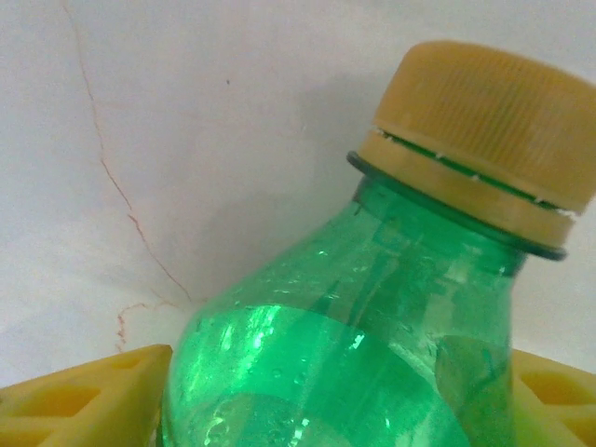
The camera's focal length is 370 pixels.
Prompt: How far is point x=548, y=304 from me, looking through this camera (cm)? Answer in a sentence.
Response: The z-distance from the camera to point x=548, y=304 is 9.6 centimeters.

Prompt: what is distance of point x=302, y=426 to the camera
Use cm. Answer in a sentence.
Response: Point x=302, y=426 lies at roughly 7.0 centimeters from the camera.

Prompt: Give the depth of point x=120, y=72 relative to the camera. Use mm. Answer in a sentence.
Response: Point x=120, y=72 appears at a camera distance of 96 millimeters.

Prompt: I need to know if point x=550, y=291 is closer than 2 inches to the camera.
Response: No

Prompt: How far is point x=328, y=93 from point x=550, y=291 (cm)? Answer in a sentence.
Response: A straight line from point x=328, y=93 to point x=550, y=291 would be 7.7 centimeters long.

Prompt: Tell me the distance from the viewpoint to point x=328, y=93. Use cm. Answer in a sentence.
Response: The estimated depth of point x=328, y=93 from the camera is 9.0 centimeters.

